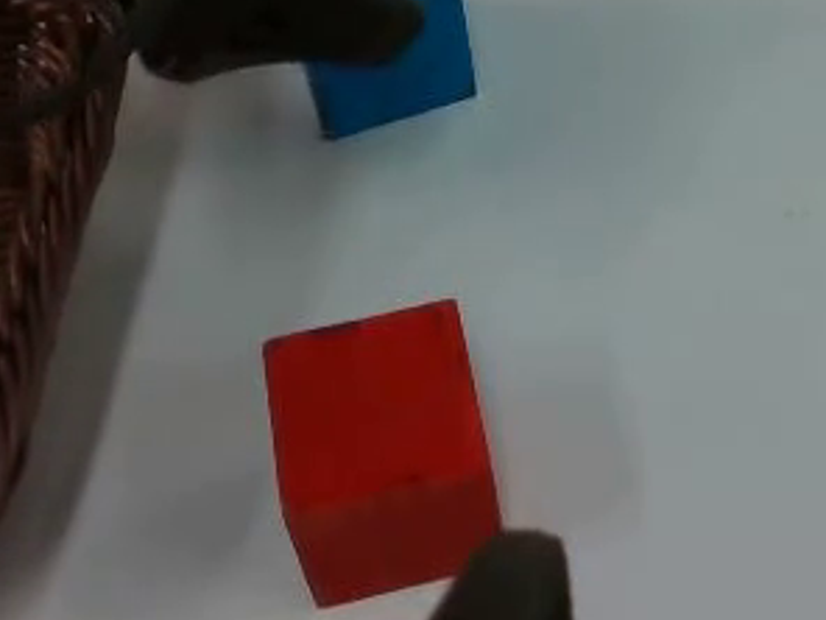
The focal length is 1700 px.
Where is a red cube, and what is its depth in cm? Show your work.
Pixel: (383, 467)
Opposite edges: (352, 323), (407, 585)
Apparent span = √((407 − 352)² + (585 − 323)²) = 268 px
True span ≈ 6.5 cm
Distance from the camera = focal length × true span ÷ apparent span = 1700 × 6.5 ÷ 268 = 41.2 cm
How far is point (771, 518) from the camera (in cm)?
42.9
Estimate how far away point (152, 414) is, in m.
0.457
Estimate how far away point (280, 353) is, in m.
0.407
